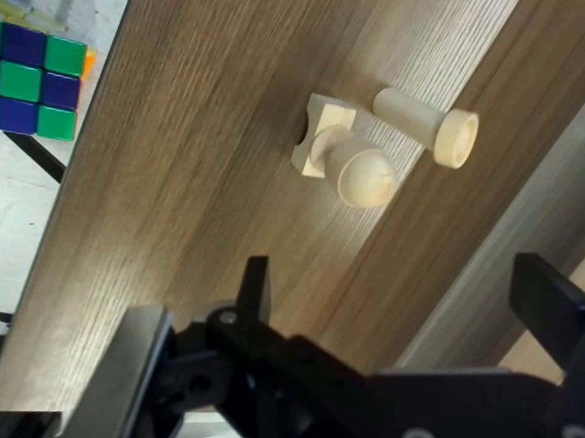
> Tell me the distance between the camera and the spot at (144, 62). Give it in mm. Just the number.
308
> i need the depth for the spot at (11, 390)
Give it in mm. Just the number.
413
> Next: depth of the spot at (496, 32) minus depth of the spot at (203, 372). Give it in mm. Just the number.
284
> How far apart are the spot at (212, 121) and the wooden egg holder at (367, 177) in real space, point to point (mm)? Just the number.
129
> Guess how far the wooden egg holder at (367, 177) is from the lens. Give it in mm. Just the number.
301
> From the camera's point of view, is the spot at (275, 266) more than 300 mm away?
yep
> Of the spot at (475, 258) and the spot at (212, 121), which lies nearer to the camera?
spot at (212, 121)
> If you stretched a string from the spot at (11, 390) straight to the spot at (144, 62), how long would it be (mm)? Just the number.
318
